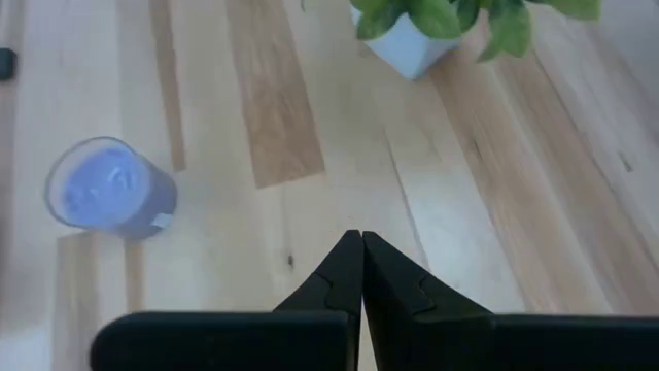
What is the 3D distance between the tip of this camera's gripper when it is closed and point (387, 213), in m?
0.100

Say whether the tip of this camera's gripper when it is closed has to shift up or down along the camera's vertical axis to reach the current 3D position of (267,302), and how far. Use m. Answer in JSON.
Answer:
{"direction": "down", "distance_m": 0.048}

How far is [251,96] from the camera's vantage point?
23.8cm

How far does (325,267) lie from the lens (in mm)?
78

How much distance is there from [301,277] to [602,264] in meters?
0.173

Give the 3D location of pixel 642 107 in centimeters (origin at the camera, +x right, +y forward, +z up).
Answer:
(20.5, 21.8, 5.3)

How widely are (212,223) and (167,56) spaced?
13.9 cm

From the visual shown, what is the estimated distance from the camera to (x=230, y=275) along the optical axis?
0.199 m

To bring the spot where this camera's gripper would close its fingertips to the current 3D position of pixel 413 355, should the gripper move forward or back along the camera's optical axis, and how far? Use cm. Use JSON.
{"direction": "back", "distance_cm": 5.1}

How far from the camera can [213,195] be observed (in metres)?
0.216

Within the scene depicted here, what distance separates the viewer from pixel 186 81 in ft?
0.806

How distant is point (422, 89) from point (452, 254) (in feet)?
0.372

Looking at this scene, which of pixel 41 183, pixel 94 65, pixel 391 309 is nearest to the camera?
pixel 391 309

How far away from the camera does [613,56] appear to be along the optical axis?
9.14 inches

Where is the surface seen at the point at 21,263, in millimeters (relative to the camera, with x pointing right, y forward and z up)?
(-194, 209, -47)

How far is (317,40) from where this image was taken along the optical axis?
0.251 m

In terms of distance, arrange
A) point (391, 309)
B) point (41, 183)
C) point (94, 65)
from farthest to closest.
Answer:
point (94, 65) > point (41, 183) > point (391, 309)

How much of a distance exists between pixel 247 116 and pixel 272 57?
5.2 cm

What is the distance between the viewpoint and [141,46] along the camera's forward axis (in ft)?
0.848

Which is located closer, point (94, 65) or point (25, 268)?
point (25, 268)

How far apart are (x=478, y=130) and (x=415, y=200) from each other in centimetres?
6.5

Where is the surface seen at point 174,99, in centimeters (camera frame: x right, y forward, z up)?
(-11.2, 24.1, 6.4)

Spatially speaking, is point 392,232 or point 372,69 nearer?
point 392,232

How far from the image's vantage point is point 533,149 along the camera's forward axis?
21.4 cm

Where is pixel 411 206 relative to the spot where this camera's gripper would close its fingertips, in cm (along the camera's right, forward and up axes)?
(4.0, 9.7, 0.7)

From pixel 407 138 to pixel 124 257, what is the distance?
194 millimetres

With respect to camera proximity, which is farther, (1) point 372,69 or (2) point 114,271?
(1) point 372,69
